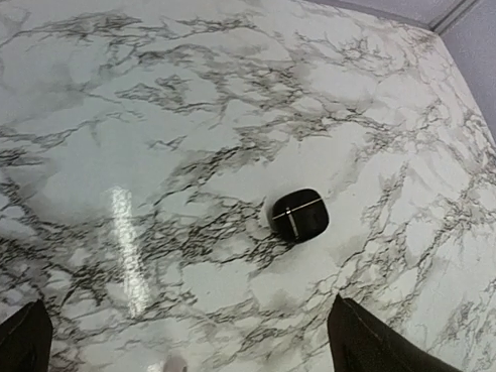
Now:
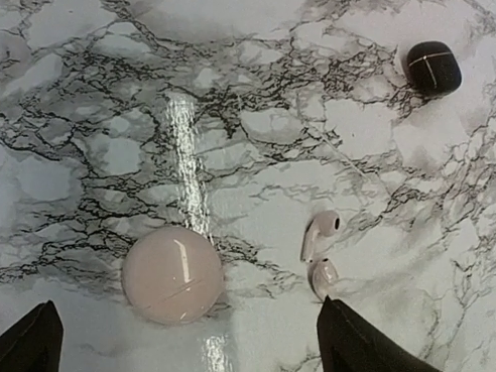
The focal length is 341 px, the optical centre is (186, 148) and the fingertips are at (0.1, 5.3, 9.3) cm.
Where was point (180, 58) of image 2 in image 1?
[59, 240]
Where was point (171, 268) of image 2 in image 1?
out of view
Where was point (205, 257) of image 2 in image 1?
out of view
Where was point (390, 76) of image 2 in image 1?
[253, 230]
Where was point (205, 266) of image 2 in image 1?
out of view
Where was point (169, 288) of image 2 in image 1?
out of view
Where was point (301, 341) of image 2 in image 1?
out of view
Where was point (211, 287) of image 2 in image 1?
out of view
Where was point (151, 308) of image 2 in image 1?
out of view
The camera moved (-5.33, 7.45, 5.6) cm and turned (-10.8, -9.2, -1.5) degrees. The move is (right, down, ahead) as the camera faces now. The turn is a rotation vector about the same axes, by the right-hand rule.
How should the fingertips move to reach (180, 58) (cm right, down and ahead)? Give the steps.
In image 1: (59, 240)
Lens distortion: too large to triangulate
Depth by eye: about 20.2 cm
Right of the camera = (x - centre x) * depth / focal length = (180 - 186) * 20.2 / 341 = -0.4 cm
Down from the camera = (y - centre y) * depth / focal length = (58 - 148) * 20.2 / 341 = -5.3 cm
Offset = (right, down, depth) - fingertips = (-0.4, -5.3, 20.2) - (0.1, 5.3, 9.3) = (-0.5, -10.6, 10.9) cm
Between the fingers? no
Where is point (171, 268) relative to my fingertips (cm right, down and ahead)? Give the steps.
In image 1: out of view, so can't triangulate
Depth by eye: about 16.0 cm
Right of the camera: about -0.7 cm
Down from the camera: about 5.9 cm
Offset = (right, down, depth) - fingertips = (-0.7, 5.9, 16.0) - (0.1, 5.3, 9.3) = (-0.8, 0.6, 6.7) cm
Between the fingers? no
